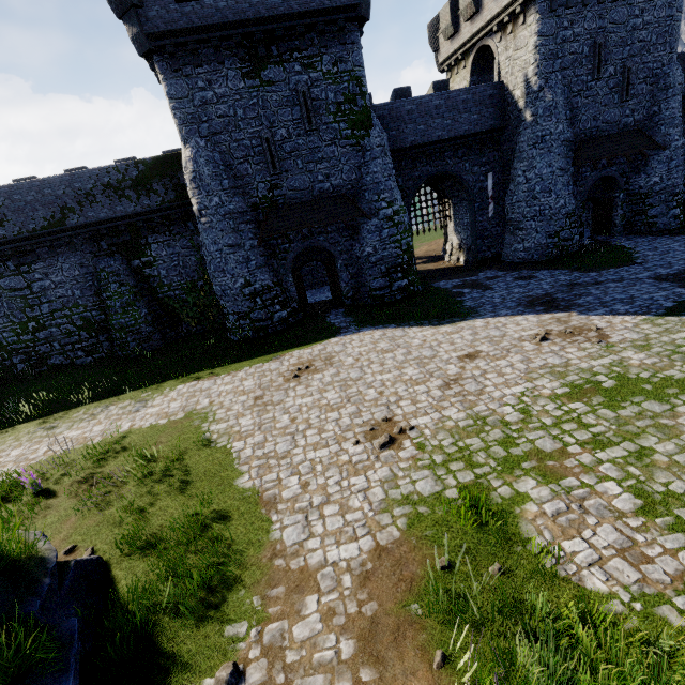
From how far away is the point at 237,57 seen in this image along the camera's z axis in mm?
16125

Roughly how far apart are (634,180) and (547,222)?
7.38 meters

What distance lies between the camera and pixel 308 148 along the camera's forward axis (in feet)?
59.2

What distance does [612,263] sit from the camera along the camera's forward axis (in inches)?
730

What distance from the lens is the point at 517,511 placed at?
238 inches

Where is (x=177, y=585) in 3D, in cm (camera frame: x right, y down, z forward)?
(-292, 430, 605)

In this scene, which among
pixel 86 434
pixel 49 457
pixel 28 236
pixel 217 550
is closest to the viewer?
pixel 217 550

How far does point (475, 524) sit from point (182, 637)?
490 cm

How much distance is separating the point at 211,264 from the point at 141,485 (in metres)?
12.5

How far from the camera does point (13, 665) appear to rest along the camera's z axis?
145 inches

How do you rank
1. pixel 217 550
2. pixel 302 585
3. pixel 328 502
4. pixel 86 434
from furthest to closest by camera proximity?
1. pixel 86 434
2. pixel 328 502
3. pixel 217 550
4. pixel 302 585

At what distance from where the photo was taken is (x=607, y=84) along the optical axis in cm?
2050

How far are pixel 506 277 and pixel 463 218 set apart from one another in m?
7.82

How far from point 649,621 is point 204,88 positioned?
22.2 metres

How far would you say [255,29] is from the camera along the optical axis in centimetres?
1562

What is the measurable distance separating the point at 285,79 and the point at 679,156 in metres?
25.1

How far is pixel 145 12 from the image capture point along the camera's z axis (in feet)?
47.8

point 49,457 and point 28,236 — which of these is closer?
point 49,457

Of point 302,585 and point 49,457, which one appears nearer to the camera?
point 302,585

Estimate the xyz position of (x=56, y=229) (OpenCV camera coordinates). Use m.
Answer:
(-15.73, -6.20, 18.81)

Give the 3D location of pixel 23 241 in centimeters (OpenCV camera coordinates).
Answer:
(-1753, -555, 1880)

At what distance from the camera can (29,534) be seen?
525 centimetres

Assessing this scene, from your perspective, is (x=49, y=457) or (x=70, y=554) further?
(x=49, y=457)
